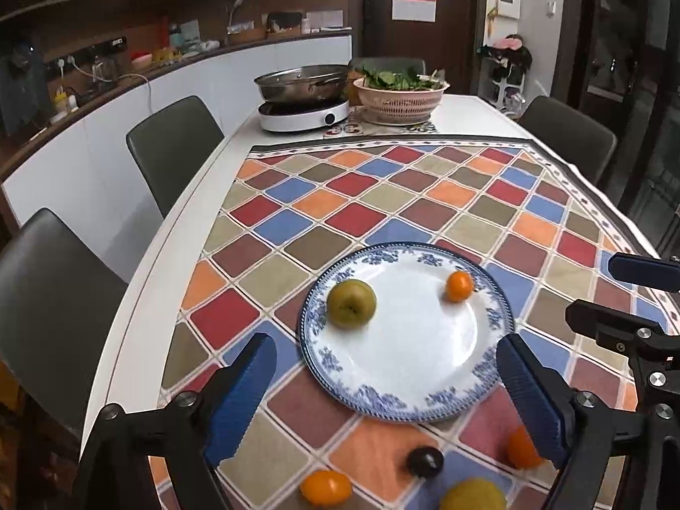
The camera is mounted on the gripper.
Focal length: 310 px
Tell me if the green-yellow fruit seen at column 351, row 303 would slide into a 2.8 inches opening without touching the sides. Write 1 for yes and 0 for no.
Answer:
1
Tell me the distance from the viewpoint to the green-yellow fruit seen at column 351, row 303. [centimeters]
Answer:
28.0 centimeters
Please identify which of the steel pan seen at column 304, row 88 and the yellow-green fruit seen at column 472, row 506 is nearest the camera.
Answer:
the yellow-green fruit
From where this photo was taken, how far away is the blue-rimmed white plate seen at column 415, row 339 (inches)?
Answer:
11.5 inches
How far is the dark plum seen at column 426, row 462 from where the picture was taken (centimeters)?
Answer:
18.7 centimeters
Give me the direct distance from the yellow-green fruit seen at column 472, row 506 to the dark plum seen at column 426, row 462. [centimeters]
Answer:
5.2 centimeters
